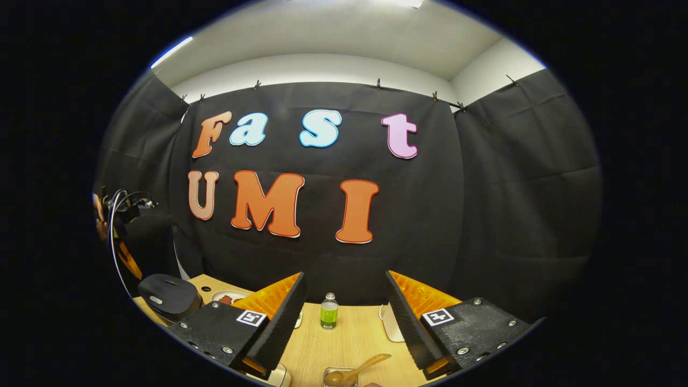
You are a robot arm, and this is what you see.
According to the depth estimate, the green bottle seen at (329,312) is 450 mm from the camera.
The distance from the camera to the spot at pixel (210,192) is 691 mm.
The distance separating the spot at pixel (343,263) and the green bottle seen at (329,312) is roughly 287 mm.
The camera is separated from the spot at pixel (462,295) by 567 mm.
